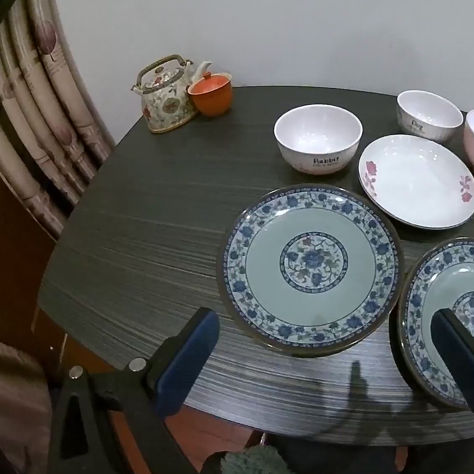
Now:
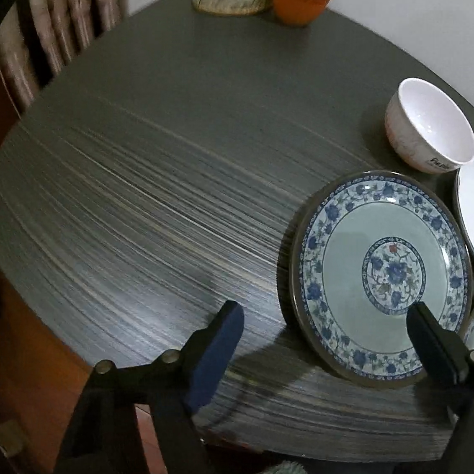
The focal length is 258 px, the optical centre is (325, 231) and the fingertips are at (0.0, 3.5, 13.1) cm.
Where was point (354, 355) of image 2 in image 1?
[279, 329]
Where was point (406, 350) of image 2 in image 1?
[337, 320]
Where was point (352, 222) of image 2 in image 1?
[266, 233]
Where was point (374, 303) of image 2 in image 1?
[295, 286]
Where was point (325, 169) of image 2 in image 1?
[246, 206]
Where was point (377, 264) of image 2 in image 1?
[293, 257]
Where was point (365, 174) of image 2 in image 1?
[266, 197]
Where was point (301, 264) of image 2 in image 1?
[225, 270]
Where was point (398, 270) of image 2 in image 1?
[314, 256]
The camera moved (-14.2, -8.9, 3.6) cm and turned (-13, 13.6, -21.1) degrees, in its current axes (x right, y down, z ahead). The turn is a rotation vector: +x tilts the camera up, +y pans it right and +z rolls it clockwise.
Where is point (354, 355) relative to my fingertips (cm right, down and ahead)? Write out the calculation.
Match in image 1: (279, 329)
Lens distortion: noticeable, but triangulation still works here
Without the rotation = (279, 329) rotated by (13, -13.6, 21.1) degrees = (193, 238)
Disparity in x = 193 − 354 = -161 px
Pixels from centre = 193 − 325 = -132 px
Depth = (focal length × move right − pixels from centre × move ahead) / disparity = (258 × (-14.2) − (-132) × 3.6) / (-161) = (-3663.6 − (-475.2)) / (-161) = -3188.4 / (-161) = 19.8 cm
Right of the camera ≈ 2.4 cm
Down from the camera ≈ 10.4 cm
From the fingertips = (right, down, depth) − fingertips = (2.4, 10.4, 19.8) − (0.0, 3.5, 13.1) = (2.4, 6.9, 6.7) cm
Between the fingers? no
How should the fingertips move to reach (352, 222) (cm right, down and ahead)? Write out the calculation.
Match in image 1: (266, 233)
Lens distortion: small
Without the rotation = (266, 233) rotated by (13, -13.6, 21.1) degrees = (210, 135)
Disparity in x = 210 − 352 = -142 px
Pixels from centre = 210 − 325 = -115 px
Depth = (focal length × move right − pixels from centre × move ahead) / disparity = (258 × (-14.2) − (-115) × 3.6) / (-142) = (-3663.6 − (-414)) / (-142) = -3249.6 / (-142) = 22.9 cm
Right of the camera = (x − centre x) × depth / focal length = (352 − 325) × 22.9 / 258 = 2.4 cm
Down from the camera = (y − centre y) × depth / focal length = (222 − 231) × 22.9 / 258 = -0.8 cm
From the fingertips = (right, down, depth) − fingertips = (2.4, -0.8, 22.9) − (0.0, 3.5, 13.1) = (2.4, -4.3, 9.8) cm
Between the fingers? no
